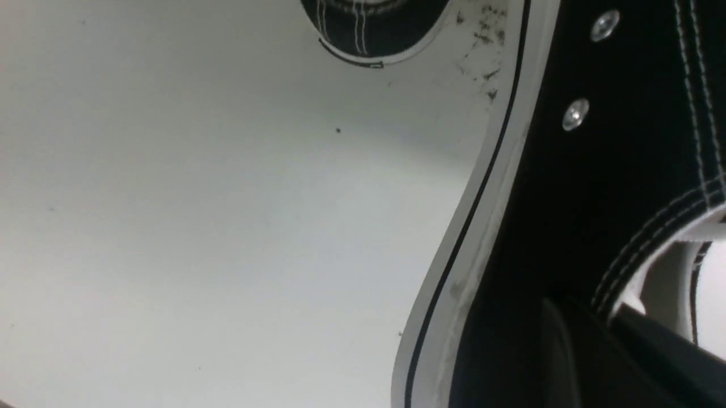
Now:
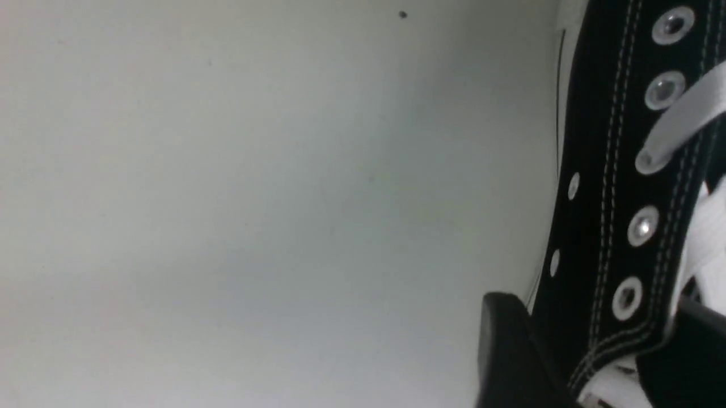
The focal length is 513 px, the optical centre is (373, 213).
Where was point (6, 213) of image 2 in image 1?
[80, 182]
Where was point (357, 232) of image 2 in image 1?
[290, 252]
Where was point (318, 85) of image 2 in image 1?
[291, 160]
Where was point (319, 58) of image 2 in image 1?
[296, 144]
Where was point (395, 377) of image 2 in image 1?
[290, 347]
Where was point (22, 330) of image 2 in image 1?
[68, 256]
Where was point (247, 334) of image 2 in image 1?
[207, 296]
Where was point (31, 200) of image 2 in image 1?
[98, 178]
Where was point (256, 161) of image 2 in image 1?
[242, 193]
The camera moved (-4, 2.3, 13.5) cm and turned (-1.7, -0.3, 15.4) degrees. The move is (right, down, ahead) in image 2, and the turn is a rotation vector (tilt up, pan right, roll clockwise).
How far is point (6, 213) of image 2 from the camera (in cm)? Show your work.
Match in image 1: (80, 182)
Lens distortion: small
Without the rotation = (80, 182) rotated by (1.7, 0.3, -15.4) degrees = (84, 245)
Shift in x = 84 - 6 = 78 px
Pixels from centre = 84 - 373 = -289 px
Depth = (focal length * move right - pixels from centre * move ahead) / shift = (513 * (-4) - (-289) * 13.5) / 78 = (-2052 - (-3901.5)) / 78 = 1849.5 / 78 = 23.7 cm
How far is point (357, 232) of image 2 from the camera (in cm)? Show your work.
Match in image 1: (290, 252)
Lens distortion: small
Without the rotation = (290, 252) rotated by (1.7, 0.3, -15.4) degrees = (304, 257)
Shift in x = 304 - 357 = -53 px
Pixels from centre = 304 - 373 = -69 px
Depth = (focal length * move right - pixels from centre * move ahead) / shift = (513 * (-4) - (-69) * 13.5) / (-53) = (-2052 - (-931.5)) / (-53) = -1120.5 / (-53) = 21.1 cm
